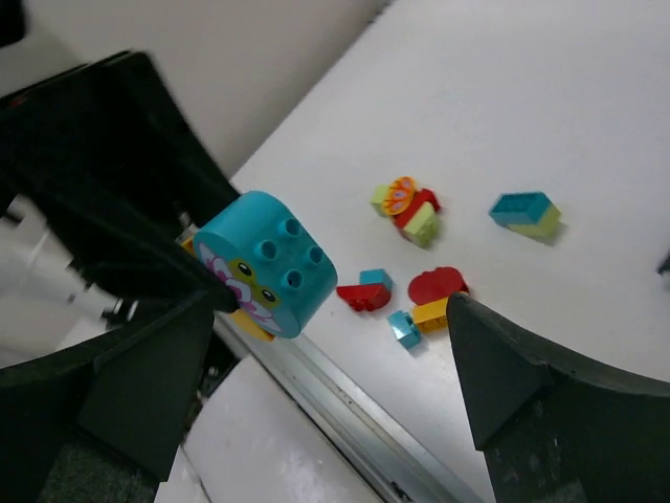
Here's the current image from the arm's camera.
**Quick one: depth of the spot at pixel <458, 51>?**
It's 27.4 inches away.

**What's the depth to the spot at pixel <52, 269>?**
Depth: 18.7 inches.

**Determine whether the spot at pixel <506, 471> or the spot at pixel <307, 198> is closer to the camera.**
The spot at pixel <506, 471> is nearer the lens.

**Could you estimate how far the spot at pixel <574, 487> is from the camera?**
Roughly 2.8 inches.

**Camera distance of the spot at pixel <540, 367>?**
It's roughly 3.2 inches from the lens.

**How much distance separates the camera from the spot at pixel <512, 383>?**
Around 3.6 inches.

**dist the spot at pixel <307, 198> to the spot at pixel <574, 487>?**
That's roughly 24.7 inches.

